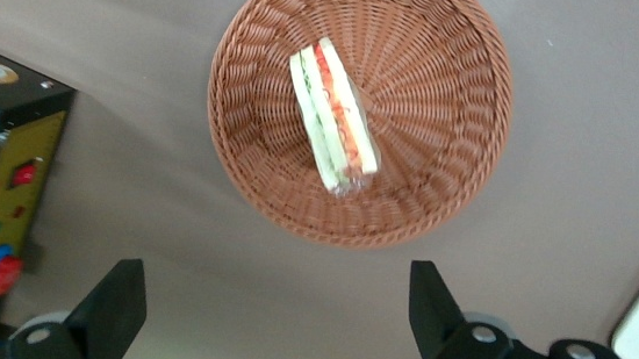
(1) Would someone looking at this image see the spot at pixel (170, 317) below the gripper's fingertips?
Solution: Yep.
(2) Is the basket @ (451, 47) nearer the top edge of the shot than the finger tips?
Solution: Yep.
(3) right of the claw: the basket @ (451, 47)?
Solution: Yep.
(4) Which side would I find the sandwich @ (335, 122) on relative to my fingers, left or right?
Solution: Right.
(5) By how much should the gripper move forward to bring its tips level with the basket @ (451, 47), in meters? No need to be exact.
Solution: 0.31m.
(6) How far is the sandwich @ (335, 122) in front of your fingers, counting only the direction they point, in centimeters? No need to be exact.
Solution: 24cm.
